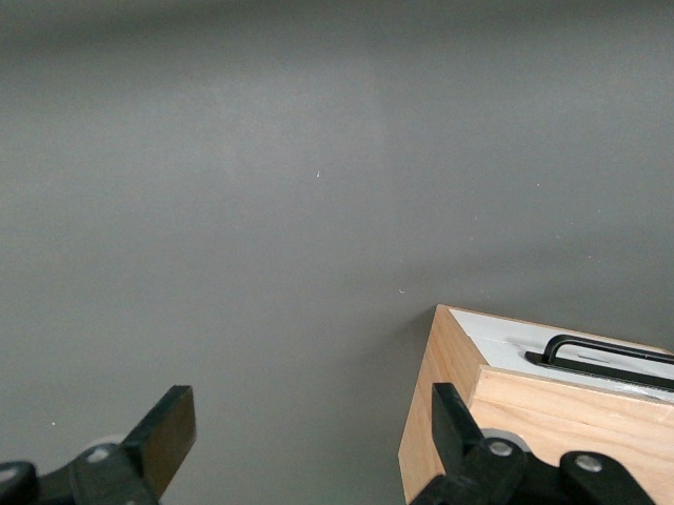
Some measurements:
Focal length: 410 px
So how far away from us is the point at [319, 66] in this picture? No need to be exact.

The image puts the point at [319, 66] at a depth of 54 centimeters.

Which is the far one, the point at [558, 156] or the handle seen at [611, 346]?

Comparing the handle seen at [611, 346] and the point at [558, 156], the more distant object is the point at [558, 156].

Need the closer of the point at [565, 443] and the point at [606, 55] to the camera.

Out of the point at [565, 443] and the point at [606, 55], closest to the camera is the point at [565, 443].

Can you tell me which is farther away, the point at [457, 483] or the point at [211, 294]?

Of the point at [457, 483] and the point at [211, 294], the one with the larger depth is the point at [211, 294].

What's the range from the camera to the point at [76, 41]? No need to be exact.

From the viewpoint of this photo, the point at [76, 41] is 54 centimeters away.

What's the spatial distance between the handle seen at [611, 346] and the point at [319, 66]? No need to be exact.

The real-world distance between the handle seen at [611, 346] and the point at [319, 66] is approximately 48 centimeters.

